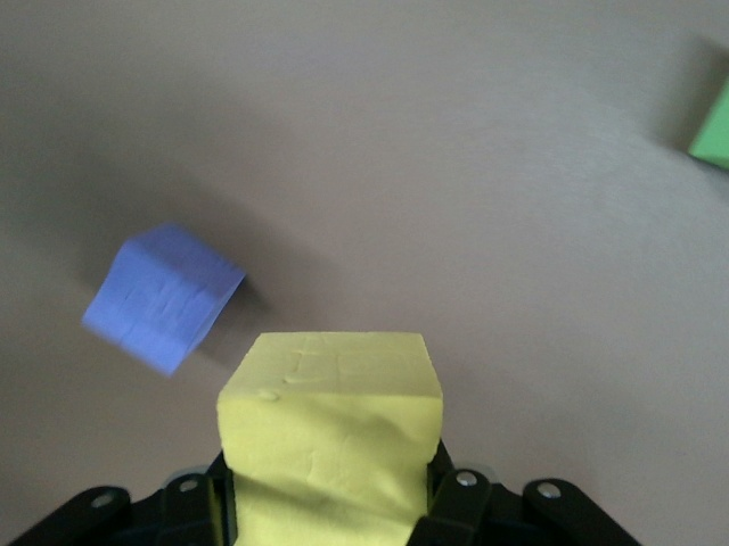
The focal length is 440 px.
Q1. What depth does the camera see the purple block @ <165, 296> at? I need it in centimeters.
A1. 25.2 centimeters, roughly.

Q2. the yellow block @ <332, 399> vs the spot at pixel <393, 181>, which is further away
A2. That would be the spot at pixel <393, 181>.

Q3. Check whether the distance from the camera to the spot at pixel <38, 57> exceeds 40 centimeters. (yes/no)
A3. No

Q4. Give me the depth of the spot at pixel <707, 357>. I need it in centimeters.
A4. 32.0 centimeters, roughly.

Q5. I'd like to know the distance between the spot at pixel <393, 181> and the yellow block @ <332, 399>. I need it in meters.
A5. Just about 0.195 meters.

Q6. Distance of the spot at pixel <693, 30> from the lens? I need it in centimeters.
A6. It's about 25.3 centimeters away.

